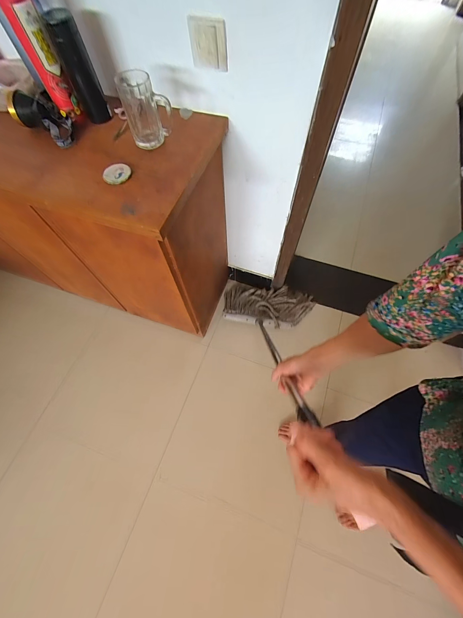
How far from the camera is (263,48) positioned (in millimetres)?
703

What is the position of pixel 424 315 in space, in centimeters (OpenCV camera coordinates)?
(26.0, 0.8, 35.1)

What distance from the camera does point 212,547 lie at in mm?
1052

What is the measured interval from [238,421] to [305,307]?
0.700 metres

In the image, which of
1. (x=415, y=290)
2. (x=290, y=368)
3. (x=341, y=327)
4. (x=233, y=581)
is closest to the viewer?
(x=415, y=290)

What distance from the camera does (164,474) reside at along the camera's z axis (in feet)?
3.707

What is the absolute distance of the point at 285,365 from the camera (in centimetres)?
54.3

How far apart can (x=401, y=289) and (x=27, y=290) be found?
6.547 feet

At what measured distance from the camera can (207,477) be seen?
1.145 metres

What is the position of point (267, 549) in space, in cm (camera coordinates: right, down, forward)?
(14.6, 97.1, 105.3)

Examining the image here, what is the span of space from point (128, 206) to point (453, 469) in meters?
0.731

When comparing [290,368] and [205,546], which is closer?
[290,368]

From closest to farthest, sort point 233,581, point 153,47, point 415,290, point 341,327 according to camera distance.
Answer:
point 415,290 < point 153,47 < point 233,581 < point 341,327

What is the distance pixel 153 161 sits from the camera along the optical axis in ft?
2.202

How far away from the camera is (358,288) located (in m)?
1.756

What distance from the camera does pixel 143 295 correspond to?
105.3 cm

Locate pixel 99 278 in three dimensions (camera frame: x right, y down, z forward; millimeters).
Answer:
(-541, -123, 1067)

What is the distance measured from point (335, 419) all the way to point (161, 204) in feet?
3.898

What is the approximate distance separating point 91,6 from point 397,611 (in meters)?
2.260

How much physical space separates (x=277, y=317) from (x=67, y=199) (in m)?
1.022

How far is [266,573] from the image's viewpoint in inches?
41.00
